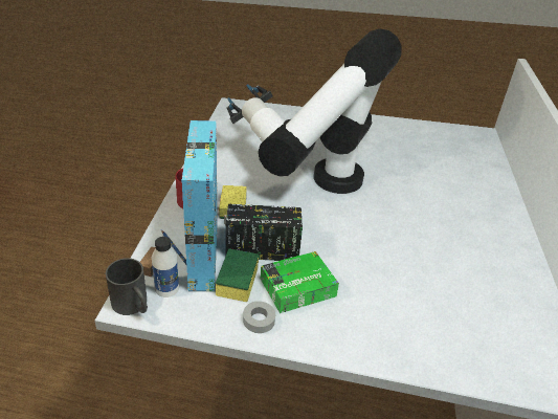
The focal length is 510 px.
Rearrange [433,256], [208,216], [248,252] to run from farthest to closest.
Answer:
[433,256], [248,252], [208,216]

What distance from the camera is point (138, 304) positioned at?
0.981m

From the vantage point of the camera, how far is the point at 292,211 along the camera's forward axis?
1.121m

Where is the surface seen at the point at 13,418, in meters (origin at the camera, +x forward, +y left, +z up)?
(1.570, 0.829, -0.653)

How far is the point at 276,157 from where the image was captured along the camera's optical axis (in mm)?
1176

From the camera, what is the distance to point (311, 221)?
4.113 feet

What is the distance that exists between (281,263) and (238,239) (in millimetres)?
106

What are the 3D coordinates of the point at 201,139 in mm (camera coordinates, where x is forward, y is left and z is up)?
(985, 151, 136)

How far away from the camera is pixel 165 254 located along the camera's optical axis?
97.4cm

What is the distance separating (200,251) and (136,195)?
162.2 centimetres

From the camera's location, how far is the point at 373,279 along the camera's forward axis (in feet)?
3.663

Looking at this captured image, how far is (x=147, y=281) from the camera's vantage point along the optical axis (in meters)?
1.063

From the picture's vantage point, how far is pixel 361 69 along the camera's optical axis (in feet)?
3.734

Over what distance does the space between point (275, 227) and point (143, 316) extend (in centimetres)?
32.0

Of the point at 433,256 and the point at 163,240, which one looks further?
the point at 433,256

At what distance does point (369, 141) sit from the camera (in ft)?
5.152

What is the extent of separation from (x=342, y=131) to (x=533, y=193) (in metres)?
0.496

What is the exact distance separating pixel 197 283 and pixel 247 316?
5.03 inches

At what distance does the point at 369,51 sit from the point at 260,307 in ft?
1.929

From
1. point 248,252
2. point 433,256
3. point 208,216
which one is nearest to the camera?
point 208,216

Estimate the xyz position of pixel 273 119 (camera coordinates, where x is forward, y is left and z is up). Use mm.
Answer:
(1228, 13, 216)
